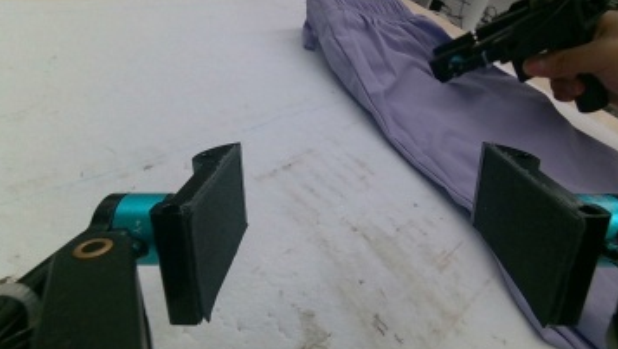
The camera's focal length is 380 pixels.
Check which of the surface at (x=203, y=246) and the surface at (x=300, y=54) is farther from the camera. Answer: That would be the surface at (x=300, y=54).
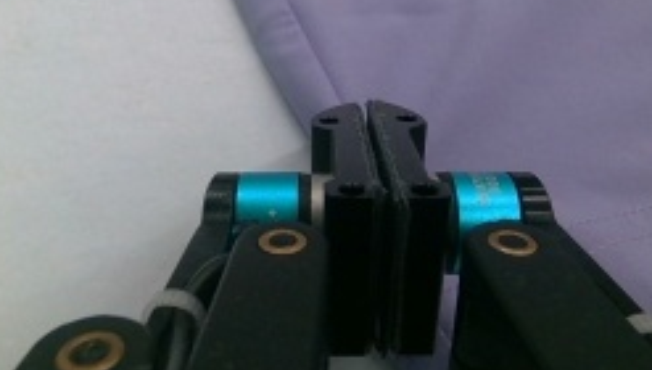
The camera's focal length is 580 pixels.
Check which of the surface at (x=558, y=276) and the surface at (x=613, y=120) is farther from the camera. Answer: That would be the surface at (x=613, y=120).
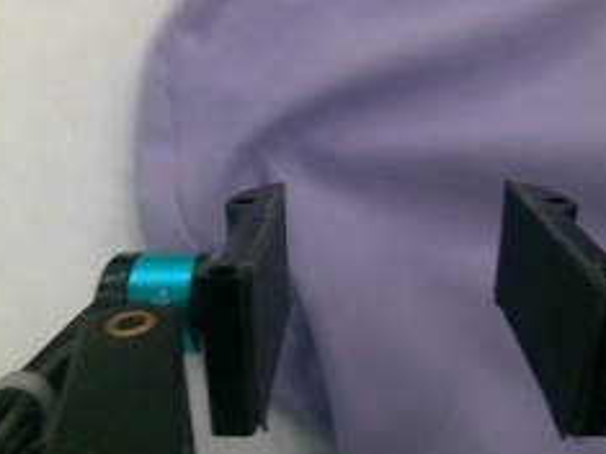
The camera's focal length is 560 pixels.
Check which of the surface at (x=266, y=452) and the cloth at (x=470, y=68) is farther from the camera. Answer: That would be the cloth at (x=470, y=68).
